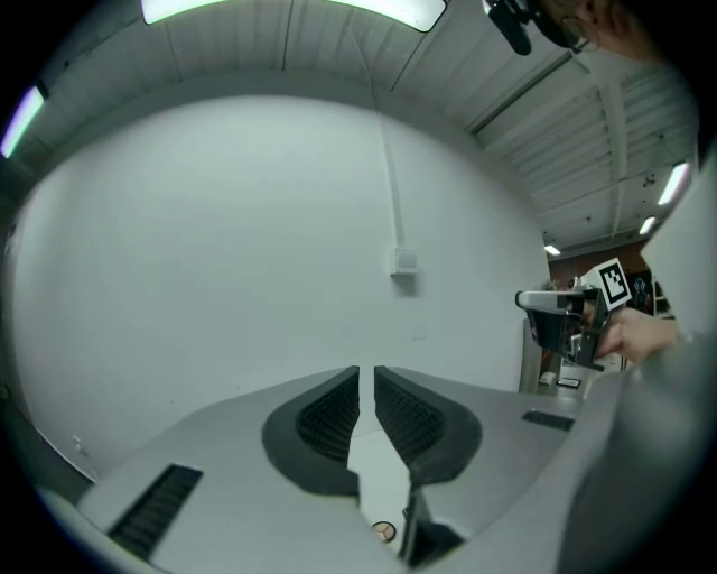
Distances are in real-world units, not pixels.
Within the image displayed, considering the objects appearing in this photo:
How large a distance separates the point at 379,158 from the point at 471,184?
2.096ft

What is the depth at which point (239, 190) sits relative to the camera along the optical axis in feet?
1.404

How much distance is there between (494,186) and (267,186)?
1463mm

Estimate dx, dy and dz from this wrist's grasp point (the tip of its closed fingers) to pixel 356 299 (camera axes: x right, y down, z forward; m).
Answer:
(-0.019, -0.012, 0.404)

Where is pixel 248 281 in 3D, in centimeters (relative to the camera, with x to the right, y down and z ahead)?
(-30.9, -1.2, 41.7)

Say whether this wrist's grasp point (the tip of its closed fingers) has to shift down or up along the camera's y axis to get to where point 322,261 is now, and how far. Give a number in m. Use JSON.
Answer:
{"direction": "up", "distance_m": 0.126}

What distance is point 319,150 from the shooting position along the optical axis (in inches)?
20.98

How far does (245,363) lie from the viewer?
38.8 cm

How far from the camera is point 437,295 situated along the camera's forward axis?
62.1 centimetres

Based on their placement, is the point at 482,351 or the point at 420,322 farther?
the point at 482,351

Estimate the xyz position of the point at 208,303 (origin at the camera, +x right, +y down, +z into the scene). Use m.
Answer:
(-0.416, 0.047, 0.373)

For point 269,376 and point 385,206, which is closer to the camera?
point 269,376

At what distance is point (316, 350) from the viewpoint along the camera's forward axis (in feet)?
1.499

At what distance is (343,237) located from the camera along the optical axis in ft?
1.715

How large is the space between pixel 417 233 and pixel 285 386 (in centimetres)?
68.5

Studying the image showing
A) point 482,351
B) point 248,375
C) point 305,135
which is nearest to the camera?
point 248,375

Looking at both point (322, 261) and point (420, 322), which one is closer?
point (322, 261)

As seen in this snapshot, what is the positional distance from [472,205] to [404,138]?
515 mm

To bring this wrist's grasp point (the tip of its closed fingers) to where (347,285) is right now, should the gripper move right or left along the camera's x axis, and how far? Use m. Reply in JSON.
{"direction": "left", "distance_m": 0.046}

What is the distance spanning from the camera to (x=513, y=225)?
0.975m

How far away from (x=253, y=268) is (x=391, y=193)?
555mm

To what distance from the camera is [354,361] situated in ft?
1.601

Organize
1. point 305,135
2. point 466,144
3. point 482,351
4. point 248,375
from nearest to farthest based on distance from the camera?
1. point 248,375
2. point 305,135
3. point 482,351
4. point 466,144

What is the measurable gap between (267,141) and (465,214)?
0.951 m

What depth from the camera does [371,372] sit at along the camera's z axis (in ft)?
1.642

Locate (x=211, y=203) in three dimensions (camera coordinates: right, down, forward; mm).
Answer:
(-465, -259, 395)

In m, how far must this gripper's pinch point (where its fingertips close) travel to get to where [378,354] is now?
0.440
